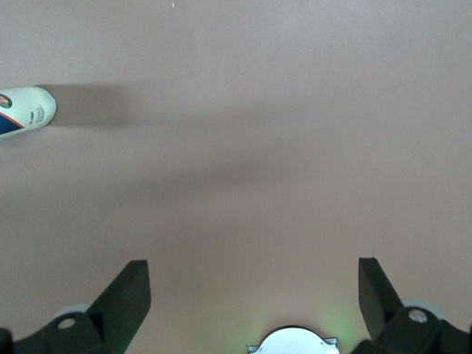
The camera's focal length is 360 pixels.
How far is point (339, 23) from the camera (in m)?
0.584
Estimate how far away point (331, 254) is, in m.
0.680
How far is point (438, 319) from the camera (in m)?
0.103
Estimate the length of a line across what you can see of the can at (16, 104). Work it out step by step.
Real size ≈ 6.8 cm
Opposite edges: (15, 88), (20, 132)
Size in pixels = √((20 − 15)² + (132 − 88)²) = 44 px
